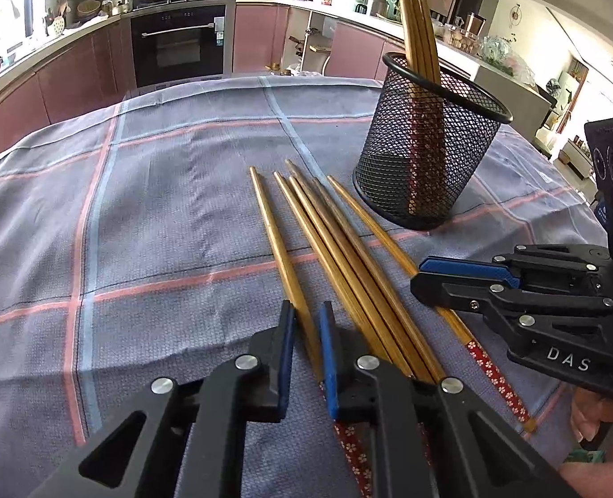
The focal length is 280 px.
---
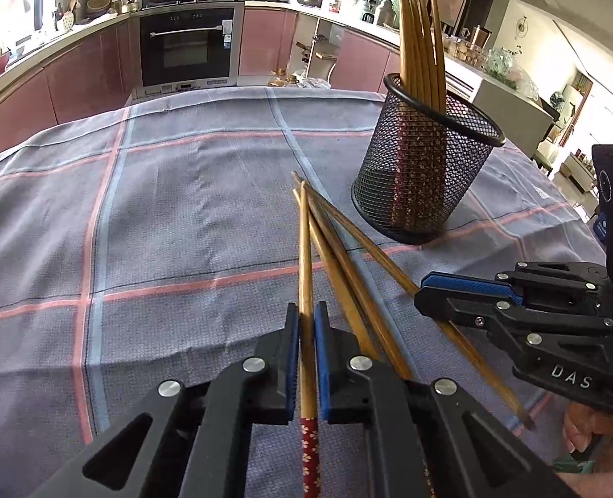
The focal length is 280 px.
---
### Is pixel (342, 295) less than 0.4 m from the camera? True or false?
true

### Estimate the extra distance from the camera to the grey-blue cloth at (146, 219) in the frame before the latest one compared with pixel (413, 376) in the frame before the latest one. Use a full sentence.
The grey-blue cloth at (146, 219) in the frame before the latest one is more remote from the camera than pixel (413, 376) in the frame before the latest one by 0.034 m.

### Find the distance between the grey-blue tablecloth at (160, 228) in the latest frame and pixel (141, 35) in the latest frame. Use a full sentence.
The grey-blue tablecloth at (160, 228) in the latest frame and pixel (141, 35) in the latest frame are 2.295 m apart.

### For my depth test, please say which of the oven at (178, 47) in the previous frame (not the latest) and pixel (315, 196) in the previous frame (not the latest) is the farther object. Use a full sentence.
Comparing pixel (315, 196) in the previous frame (not the latest) and the oven at (178, 47) in the previous frame (not the latest), the more distant object is the oven at (178, 47) in the previous frame (not the latest).

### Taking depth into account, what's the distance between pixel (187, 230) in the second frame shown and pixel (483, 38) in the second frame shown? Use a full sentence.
A straight line from pixel (187, 230) in the second frame shown to pixel (483, 38) in the second frame shown would be 1.378 m long.

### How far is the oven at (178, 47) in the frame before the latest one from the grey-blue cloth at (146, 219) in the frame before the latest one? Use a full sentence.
The segment joining the oven at (178, 47) in the frame before the latest one and the grey-blue cloth at (146, 219) in the frame before the latest one has a length of 2.277 m.

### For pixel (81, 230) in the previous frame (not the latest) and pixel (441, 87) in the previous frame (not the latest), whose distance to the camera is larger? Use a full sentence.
From the camera's viewpoint, the farther of pixel (81, 230) in the previous frame (not the latest) and pixel (441, 87) in the previous frame (not the latest) is pixel (81, 230) in the previous frame (not the latest).

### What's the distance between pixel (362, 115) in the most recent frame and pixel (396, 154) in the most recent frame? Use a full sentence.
The straight-line distance between pixel (362, 115) in the most recent frame and pixel (396, 154) in the most recent frame is 0.179 m.

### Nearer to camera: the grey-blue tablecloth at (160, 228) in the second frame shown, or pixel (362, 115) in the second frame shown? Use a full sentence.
Out of the grey-blue tablecloth at (160, 228) in the second frame shown and pixel (362, 115) in the second frame shown, closest to the camera is the grey-blue tablecloth at (160, 228) in the second frame shown.

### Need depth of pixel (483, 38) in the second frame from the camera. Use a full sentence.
Pixel (483, 38) in the second frame appears at a camera distance of 0.742 m.

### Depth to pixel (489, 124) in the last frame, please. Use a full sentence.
Pixel (489, 124) in the last frame sits 0.151 m from the camera.

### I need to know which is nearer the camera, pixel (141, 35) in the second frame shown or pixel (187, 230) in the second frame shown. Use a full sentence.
Out of pixel (141, 35) in the second frame shown and pixel (187, 230) in the second frame shown, closest to the camera is pixel (187, 230) in the second frame shown.

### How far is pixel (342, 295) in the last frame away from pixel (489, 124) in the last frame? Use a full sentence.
The distance from pixel (342, 295) in the last frame to pixel (489, 124) in the last frame is 0.161 m.

